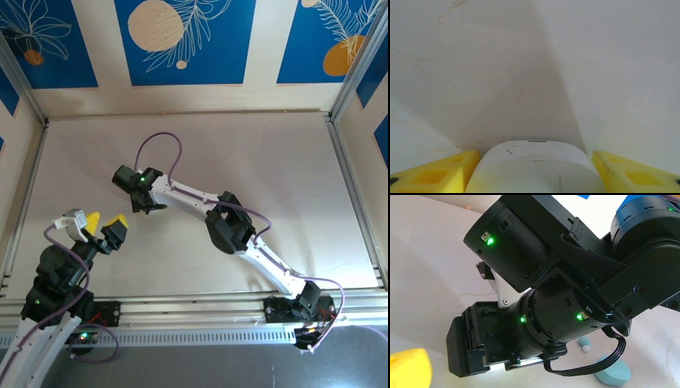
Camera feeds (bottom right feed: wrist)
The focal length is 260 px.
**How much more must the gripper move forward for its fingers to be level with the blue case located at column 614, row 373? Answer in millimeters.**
210 mm.

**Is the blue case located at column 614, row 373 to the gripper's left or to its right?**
Right.

